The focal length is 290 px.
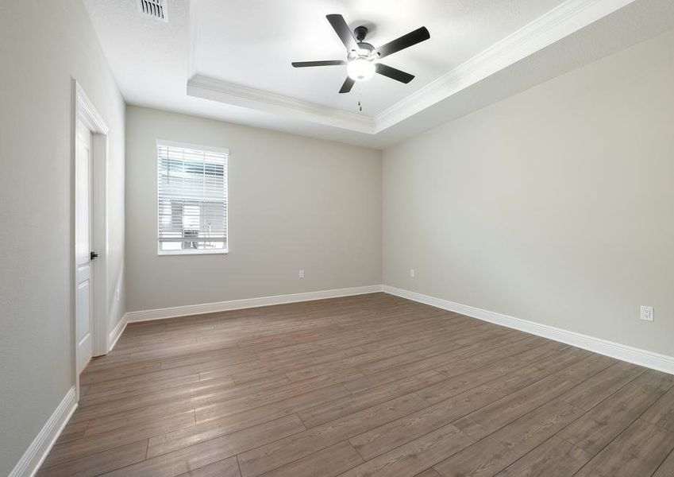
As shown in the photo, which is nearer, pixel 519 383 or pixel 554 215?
pixel 519 383

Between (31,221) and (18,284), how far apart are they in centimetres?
30

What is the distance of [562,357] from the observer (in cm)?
265

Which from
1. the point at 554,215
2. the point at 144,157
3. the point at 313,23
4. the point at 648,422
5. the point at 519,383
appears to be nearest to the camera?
the point at 648,422

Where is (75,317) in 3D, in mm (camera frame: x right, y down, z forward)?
(-1702, 513, 1878)

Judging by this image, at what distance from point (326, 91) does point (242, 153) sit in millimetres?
1530

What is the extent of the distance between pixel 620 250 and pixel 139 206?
5.25m

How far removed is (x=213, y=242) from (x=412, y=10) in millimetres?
3599

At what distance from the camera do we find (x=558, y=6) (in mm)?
2350

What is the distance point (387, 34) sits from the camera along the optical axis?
274 cm

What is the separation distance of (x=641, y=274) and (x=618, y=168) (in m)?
0.96

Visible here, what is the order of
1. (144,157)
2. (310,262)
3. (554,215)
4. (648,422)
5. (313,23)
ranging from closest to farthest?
(648,422), (313,23), (554,215), (144,157), (310,262)

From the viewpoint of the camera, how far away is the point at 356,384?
2.17 metres

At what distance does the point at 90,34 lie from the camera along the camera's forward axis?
2.21 m

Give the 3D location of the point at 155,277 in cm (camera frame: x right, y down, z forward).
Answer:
(-238, 50, 379)

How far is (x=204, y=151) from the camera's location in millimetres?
4086

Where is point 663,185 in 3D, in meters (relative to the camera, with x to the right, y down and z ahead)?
(2.71, -0.44, 2.40)

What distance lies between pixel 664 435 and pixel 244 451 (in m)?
2.32

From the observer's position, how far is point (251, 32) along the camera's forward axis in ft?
8.78

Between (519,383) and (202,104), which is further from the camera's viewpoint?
(202,104)

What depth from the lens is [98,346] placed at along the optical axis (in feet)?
8.66

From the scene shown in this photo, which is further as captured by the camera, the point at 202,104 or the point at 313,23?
the point at 202,104

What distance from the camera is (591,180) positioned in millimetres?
2824
